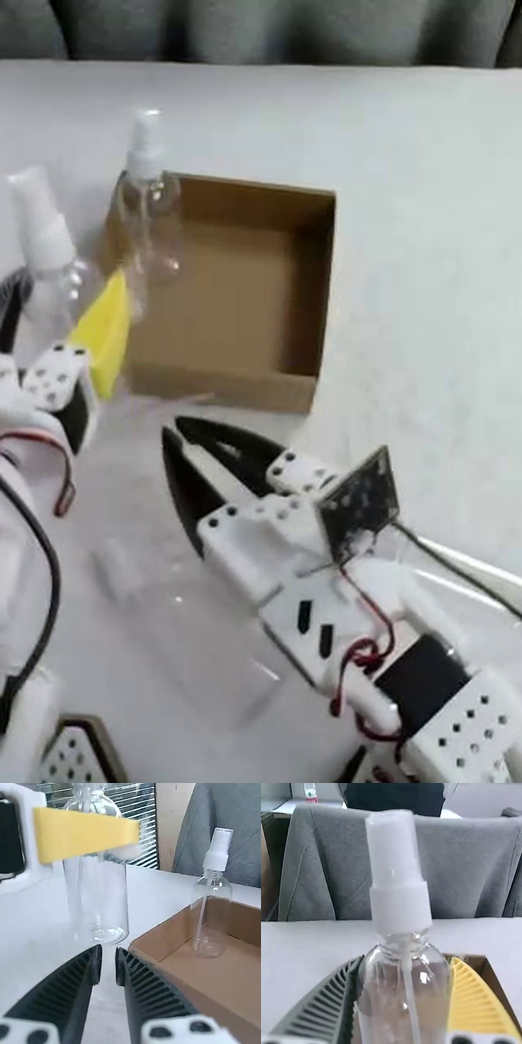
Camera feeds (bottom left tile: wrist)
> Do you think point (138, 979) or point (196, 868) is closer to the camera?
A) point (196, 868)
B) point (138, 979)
B) point (138, 979)
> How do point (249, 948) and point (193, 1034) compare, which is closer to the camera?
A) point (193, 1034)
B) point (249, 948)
A) point (193, 1034)
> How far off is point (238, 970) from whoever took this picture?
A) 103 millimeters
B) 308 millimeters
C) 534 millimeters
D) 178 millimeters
B) 308 millimeters
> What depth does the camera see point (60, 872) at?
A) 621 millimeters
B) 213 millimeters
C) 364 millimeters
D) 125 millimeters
A) 621 millimeters
